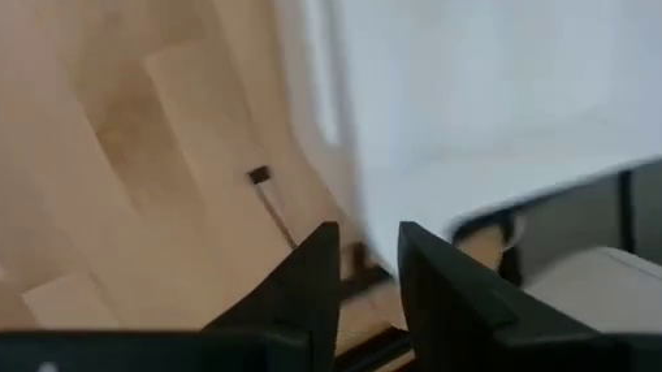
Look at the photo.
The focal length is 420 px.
Which of these two is further from the camera: pixel <27, 181>, pixel <230, 318>?
Pixel <27, 181> is more distant.
What's the distance from my viewpoint to pixel <147, 265>?
The camera is 32.0 centimetres from pixel <147, 265>.
What's the distance to pixel <26, 130> from the camera position?
Roughly 26.4 centimetres from the viewpoint.
How far does pixel <229, 301> lie from the point of view of this shot?
Close to 35.5 centimetres.
Is the gap between the camera and pixel <57, 252> smaller than 70 centimetres? Answer yes or no.
Yes
Now find how far pixel <229, 301> is from pixel <147, 265>.
Just about 7.4 centimetres.
How far off is pixel <104, 280> from whoever took this picture?
Looks like 31.0 centimetres.
